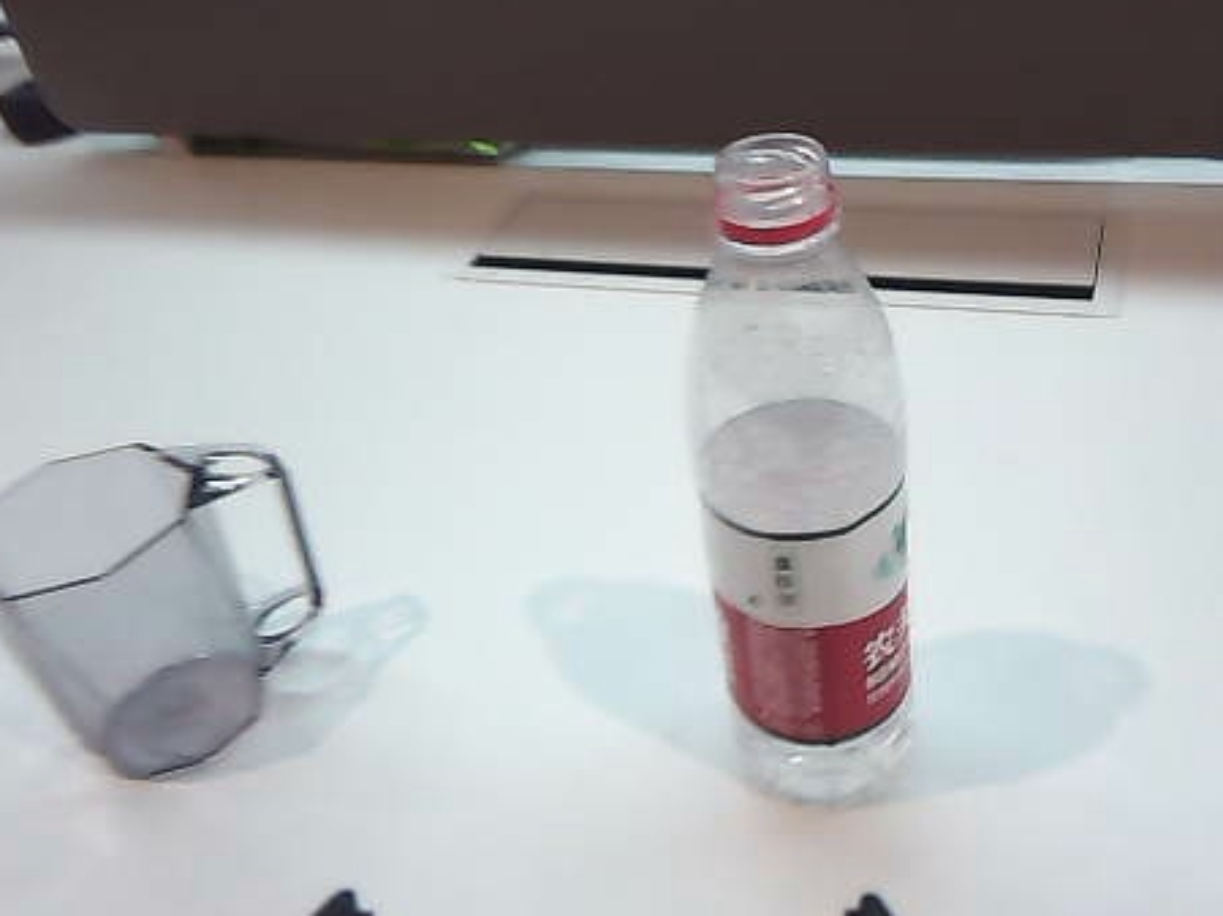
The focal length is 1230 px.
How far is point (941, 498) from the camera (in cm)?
54.2
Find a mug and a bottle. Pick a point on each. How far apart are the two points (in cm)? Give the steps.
Mug: pixel (161, 621), depth: about 42.6 cm
Bottle: pixel (797, 390), depth: about 32.1 cm
Difference in the image plane: about 22.5 cm
Depth difference = 42.6 - 32.1 = 10.5 cm
Distance = sqrt(difference in the image plane^2 + depth difference^2) = sqrt(22.5^2 + 10.5^2) = 24.8 cm
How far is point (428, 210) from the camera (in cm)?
83.8
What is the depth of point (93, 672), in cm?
41.6
